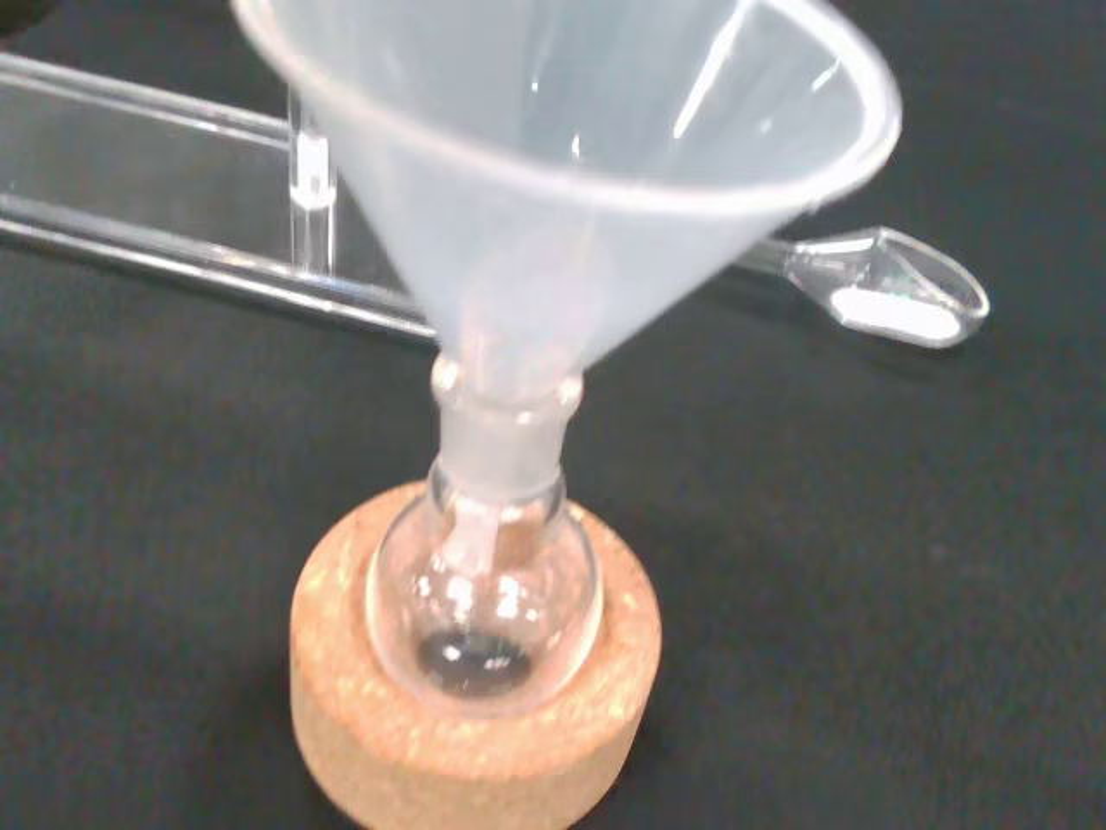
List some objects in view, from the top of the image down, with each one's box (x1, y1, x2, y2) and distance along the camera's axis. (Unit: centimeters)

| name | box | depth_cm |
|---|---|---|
| clear acrylic rack | [0, 54, 432, 339] | 37.7 |
| clear plastic spoon | [736, 227, 990, 349] | 38.2 |
| round-bottom glass flask | [366, 358, 601, 718] | 20.4 |
| cork ring stand | [290, 484, 660, 830] | 19.8 |

